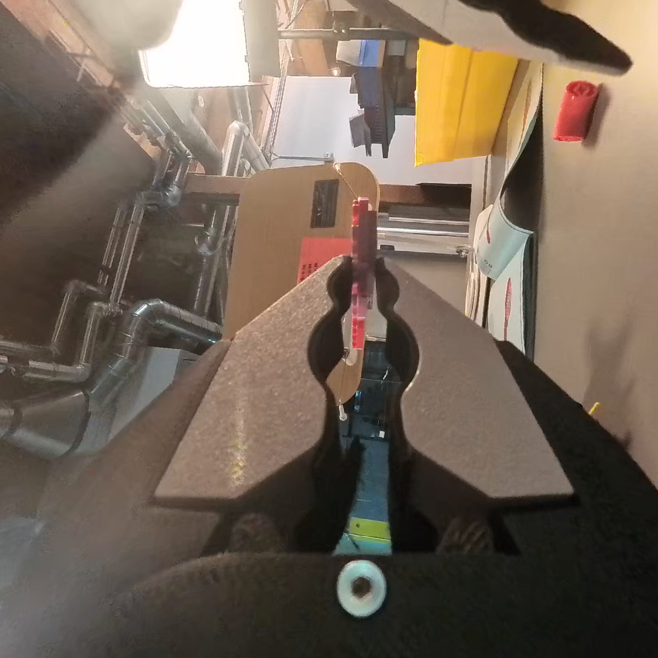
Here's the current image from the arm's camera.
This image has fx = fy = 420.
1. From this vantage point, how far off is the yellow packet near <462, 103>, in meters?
0.45 m
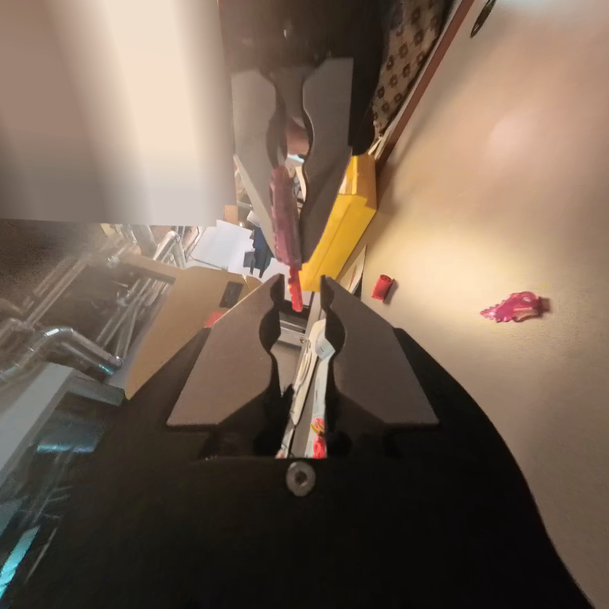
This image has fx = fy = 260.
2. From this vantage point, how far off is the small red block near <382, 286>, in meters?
0.29 m
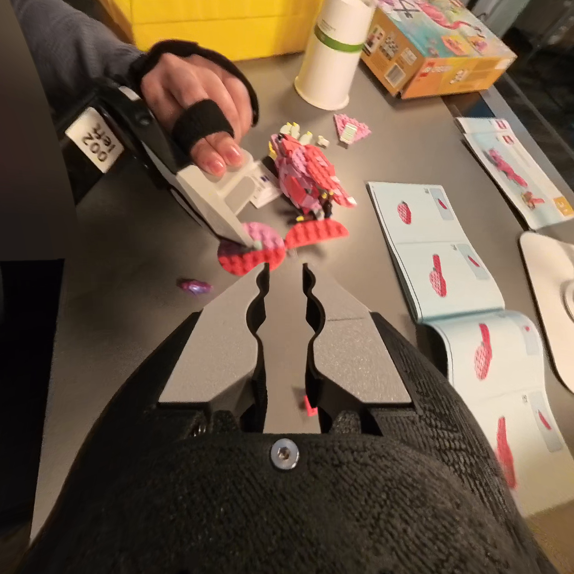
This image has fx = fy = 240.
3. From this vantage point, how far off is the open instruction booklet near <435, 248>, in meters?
0.31 m
